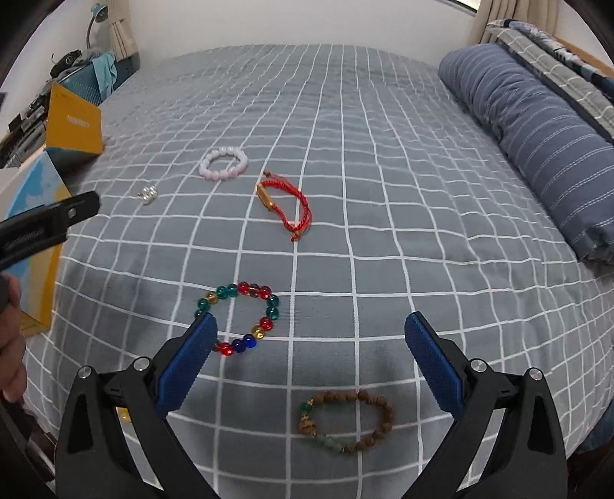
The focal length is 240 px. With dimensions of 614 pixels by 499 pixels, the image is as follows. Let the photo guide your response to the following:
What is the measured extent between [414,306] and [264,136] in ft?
1.032

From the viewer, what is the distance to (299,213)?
0.767 ft

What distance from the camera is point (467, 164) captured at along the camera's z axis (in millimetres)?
336

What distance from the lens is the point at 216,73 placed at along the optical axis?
23.75 inches

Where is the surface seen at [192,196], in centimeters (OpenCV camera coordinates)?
(-13.8, -6.1, 24.2)

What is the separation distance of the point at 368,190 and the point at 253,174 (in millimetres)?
138

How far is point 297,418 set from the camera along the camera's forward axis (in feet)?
0.430

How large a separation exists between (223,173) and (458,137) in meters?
0.484

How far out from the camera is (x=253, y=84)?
51.4 centimetres

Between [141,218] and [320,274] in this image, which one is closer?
[320,274]

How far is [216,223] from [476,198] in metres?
0.336

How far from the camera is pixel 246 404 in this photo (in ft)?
0.439

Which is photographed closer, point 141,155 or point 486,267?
point 486,267

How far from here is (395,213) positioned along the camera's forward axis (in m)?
0.244

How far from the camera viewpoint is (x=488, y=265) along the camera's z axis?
8.19 inches

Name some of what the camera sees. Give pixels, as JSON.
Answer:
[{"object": "pink bracelet", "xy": [224, 163]}, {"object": "multicolour glass bead bracelet", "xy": [242, 319]}, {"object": "rolled striped blue quilt", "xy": [537, 134]}, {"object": "brown wooden bead bracelet", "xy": [347, 420]}]

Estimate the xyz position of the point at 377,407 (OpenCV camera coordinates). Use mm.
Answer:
(47, 114, 139)

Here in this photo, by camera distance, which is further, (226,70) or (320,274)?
(226,70)
